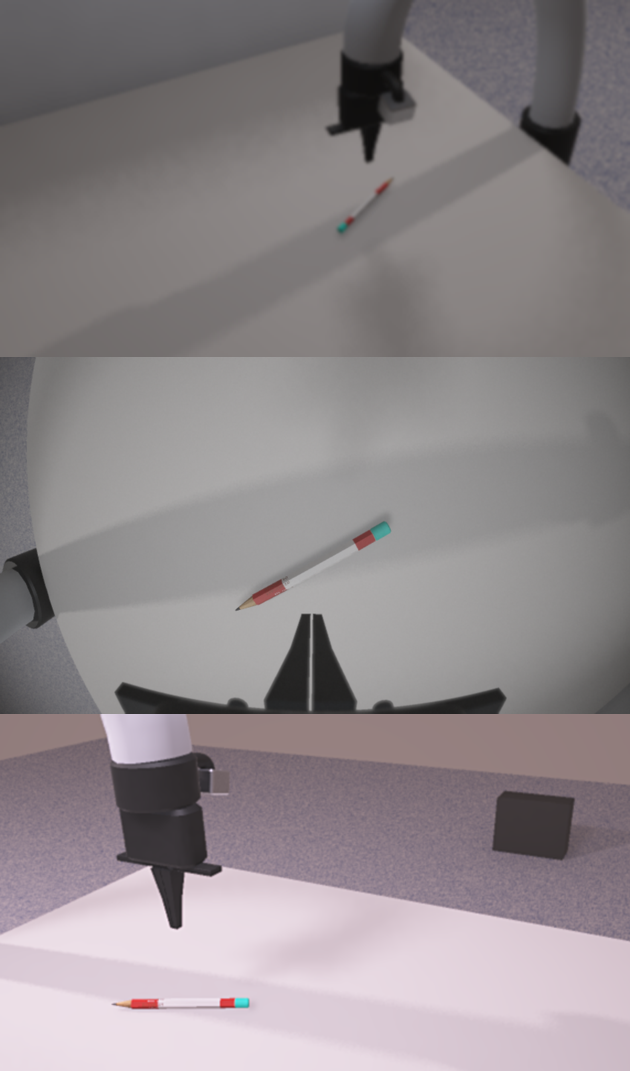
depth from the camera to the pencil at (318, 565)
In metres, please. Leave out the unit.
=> 0.20
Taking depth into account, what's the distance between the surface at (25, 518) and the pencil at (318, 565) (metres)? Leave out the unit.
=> 1.68
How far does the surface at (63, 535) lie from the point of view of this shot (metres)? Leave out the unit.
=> 0.19
